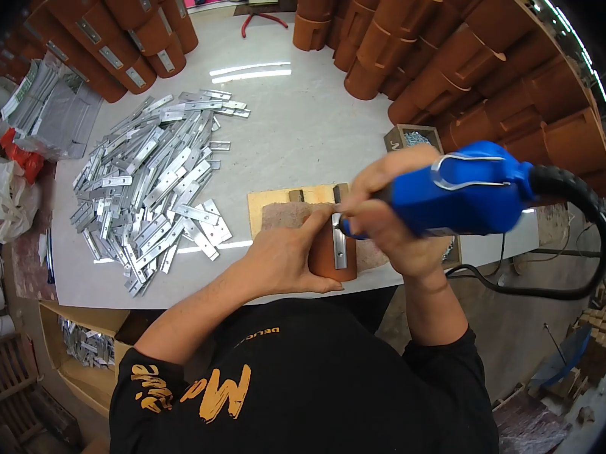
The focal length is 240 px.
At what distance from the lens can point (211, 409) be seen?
0.476 feet

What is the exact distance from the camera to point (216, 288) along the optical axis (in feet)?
0.882

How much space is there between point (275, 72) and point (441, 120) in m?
0.370

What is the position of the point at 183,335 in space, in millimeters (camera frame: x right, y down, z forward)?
(-154, 137, 248)

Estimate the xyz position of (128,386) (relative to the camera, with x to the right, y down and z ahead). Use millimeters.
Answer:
(-211, 190, 173)

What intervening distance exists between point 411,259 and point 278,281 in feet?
0.581

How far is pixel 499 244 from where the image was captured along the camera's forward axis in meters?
0.479

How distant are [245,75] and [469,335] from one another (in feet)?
2.095

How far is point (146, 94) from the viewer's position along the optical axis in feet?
1.283

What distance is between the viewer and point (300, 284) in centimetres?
28.7

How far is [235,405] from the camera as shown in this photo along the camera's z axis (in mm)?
150

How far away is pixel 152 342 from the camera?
236mm

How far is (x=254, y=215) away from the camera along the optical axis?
1.299 feet

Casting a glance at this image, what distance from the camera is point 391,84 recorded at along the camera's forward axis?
42.6 cm

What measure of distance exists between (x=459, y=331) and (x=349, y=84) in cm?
50.0

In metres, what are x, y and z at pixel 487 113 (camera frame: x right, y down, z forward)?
(0.302, -0.192, 0.259)
